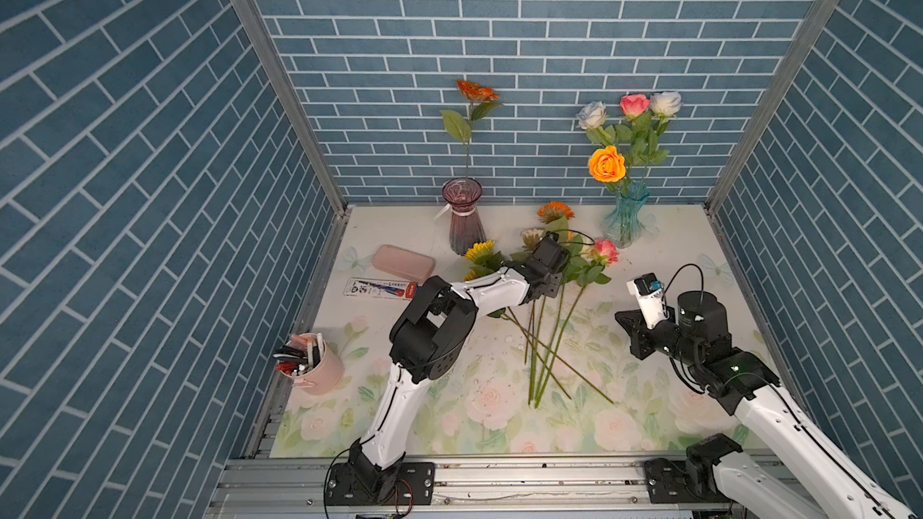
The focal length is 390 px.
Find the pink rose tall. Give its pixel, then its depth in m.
(639, 137), 0.970 m
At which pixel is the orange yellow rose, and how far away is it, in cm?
(606, 164), 82.7 cm
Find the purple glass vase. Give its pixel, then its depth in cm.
(463, 193), 101.1 cm
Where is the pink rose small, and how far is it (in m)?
(605, 252), 1.072 m
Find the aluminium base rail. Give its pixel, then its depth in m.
(480, 506), 0.733 m
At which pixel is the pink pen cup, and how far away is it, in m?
(312, 363), 0.823 m
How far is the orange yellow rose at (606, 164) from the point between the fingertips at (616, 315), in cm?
31.4
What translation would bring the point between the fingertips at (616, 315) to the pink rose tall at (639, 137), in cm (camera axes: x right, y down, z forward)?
10.4, -40.8, 17.5
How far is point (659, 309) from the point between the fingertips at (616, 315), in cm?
12.0
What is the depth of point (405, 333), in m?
0.576
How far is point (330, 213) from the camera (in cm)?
123.3
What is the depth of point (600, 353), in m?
0.929
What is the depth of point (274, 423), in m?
0.845
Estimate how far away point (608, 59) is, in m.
0.915
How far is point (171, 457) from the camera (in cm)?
64.7
